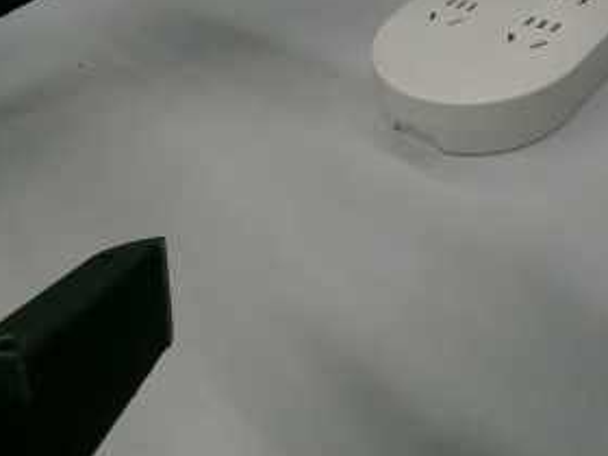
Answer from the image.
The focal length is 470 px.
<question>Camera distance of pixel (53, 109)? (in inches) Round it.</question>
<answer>14</answer>
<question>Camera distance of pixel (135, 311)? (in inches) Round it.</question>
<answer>3</answer>
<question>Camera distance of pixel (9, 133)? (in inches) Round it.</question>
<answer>13</answer>
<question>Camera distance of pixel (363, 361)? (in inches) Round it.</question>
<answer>7</answer>
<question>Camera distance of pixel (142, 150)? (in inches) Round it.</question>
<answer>11</answer>
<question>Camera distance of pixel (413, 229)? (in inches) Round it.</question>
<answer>8</answer>
